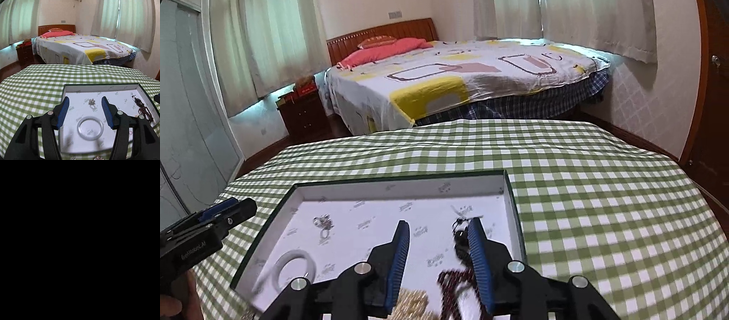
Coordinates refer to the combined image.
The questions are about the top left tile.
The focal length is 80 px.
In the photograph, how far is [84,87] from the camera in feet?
0.873

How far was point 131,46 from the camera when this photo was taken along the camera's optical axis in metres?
1.252

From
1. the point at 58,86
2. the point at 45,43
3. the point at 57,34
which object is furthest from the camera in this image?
the point at 57,34

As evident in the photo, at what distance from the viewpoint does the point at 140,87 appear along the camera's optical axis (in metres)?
0.263

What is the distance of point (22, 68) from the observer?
1416 millimetres

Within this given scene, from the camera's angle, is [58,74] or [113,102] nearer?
[113,102]

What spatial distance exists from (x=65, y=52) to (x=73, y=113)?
0.559m

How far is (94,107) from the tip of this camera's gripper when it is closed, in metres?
0.112

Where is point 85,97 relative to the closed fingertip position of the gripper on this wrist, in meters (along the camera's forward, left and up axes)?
(0.123, -0.007, -0.027)

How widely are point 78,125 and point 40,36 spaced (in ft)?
7.243

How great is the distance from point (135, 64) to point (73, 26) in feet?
7.866

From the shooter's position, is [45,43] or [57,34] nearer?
[45,43]

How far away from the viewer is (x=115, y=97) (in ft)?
0.837

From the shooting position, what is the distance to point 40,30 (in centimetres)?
165.7

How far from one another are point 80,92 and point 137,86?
26.9 cm

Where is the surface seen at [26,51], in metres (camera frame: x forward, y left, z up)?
(1.463, 1.377, 0.716)

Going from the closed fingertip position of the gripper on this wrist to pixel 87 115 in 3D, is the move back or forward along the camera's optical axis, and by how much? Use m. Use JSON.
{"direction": "forward", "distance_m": 0.070}

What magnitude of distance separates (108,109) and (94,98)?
6.81 inches

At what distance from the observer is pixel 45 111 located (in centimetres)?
20.2

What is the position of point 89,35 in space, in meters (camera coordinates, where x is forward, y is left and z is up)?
(2.025, -0.282, 1.381)

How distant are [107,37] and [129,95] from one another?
1763mm

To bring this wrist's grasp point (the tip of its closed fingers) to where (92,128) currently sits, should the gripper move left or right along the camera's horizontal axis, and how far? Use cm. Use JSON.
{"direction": "right", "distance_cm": 2.2}

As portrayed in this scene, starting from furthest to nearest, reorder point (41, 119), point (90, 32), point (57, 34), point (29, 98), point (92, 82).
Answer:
1. point (90, 32)
2. point (57, 34)
3. point (92, 82)
4. point (29, 98)
5. point (41, 119)

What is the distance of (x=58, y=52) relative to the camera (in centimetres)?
72.0

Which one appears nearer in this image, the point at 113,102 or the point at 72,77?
the point at 113,102

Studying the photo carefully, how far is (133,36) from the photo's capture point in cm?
107.2

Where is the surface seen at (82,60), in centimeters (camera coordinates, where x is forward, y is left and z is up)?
(50.4, -1.5, 13.2)
